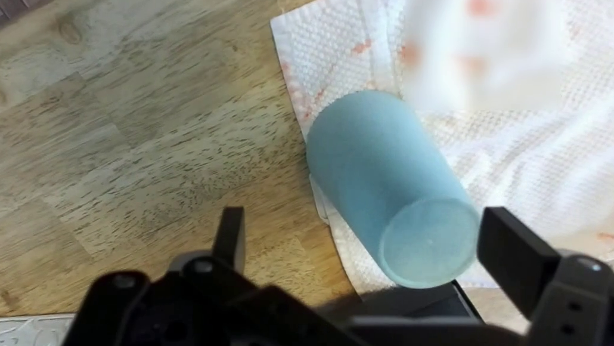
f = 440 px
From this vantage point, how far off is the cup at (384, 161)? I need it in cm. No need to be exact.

Around 23 cm.

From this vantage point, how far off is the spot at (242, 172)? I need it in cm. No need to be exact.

Around 34 cm.

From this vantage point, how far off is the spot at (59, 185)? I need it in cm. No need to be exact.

Around 32 cm.

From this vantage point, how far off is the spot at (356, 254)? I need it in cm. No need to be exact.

Around 38 cm.

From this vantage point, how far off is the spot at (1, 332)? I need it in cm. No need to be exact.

Around 36 cm.

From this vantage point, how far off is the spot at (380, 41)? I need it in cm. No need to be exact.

Around 30 cm.

